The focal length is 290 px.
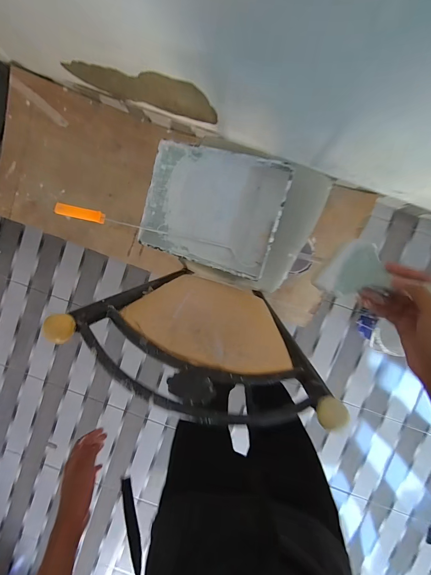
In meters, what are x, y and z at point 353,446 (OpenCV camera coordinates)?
(0.665, 0.767, 1.400)

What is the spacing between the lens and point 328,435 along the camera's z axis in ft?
4.561

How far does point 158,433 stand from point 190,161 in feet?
4.070

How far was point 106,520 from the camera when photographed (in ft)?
4.970

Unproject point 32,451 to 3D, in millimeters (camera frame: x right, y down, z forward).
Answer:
(-933, 837, 1480)

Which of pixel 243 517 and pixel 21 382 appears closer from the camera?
pixel 243 517

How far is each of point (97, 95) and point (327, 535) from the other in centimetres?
165.3

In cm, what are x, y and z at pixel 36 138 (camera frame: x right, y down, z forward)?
(-80.0, -66.6, 129.8)

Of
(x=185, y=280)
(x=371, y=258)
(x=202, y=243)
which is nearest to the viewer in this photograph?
(x=371, y=258)

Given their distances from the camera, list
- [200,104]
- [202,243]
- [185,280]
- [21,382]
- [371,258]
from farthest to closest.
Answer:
[21,382] > [200,104] > [202,243] > [185,280] > [371,258]

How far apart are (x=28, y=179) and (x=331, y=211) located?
1.373 metres

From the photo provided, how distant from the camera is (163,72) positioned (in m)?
0.937

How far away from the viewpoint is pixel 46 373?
4.691ft

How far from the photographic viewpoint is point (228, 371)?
43.0 centimetres

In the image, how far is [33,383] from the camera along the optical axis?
4.705 ft

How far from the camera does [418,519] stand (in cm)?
145.6

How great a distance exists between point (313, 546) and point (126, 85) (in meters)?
1.444

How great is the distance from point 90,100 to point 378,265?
141.7cm

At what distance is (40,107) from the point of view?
1.264m

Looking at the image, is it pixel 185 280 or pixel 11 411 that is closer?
pixel 185 280

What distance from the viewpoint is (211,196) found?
76.0 cm

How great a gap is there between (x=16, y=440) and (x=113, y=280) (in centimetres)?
99.1

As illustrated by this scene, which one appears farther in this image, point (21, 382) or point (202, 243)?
point (21, 382)
